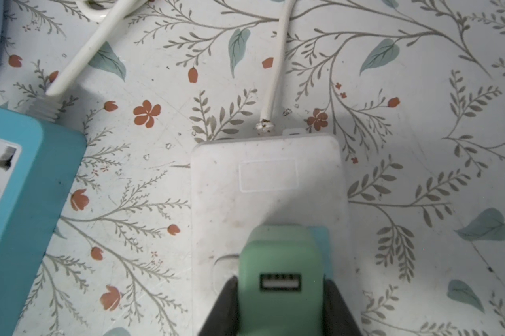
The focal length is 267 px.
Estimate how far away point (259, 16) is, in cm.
18.1
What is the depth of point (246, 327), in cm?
7.7
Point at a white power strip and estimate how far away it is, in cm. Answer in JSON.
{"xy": [269, 179], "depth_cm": 13.0}
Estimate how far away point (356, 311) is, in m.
0.125
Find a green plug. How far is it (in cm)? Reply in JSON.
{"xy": [280, 305], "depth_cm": 7.8}
